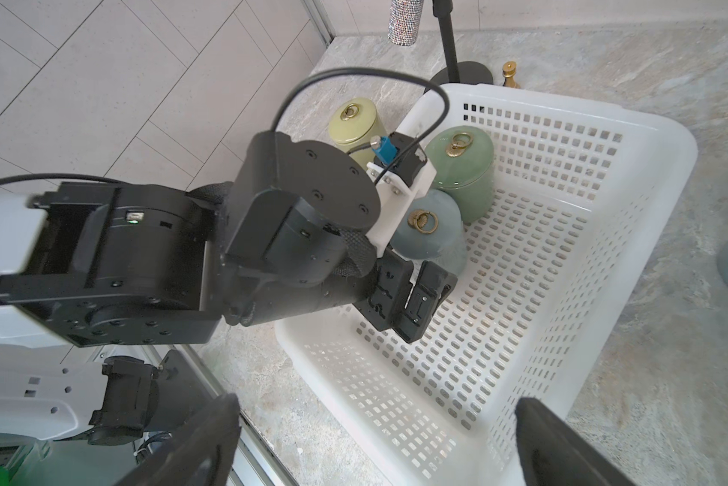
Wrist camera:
Compute the depth of the blue canister at pixel (429, 236) in camera coordinates. Report lengths in mm.
299 millimeters
In the hand cam, gripper up or down to aim squarely at the white basket at pixel (594, 165)?
Up
How far ahead of the fingertips, along the gripper's axis, is the white basket at pixel (594, 165) in mm?
243 millimeters
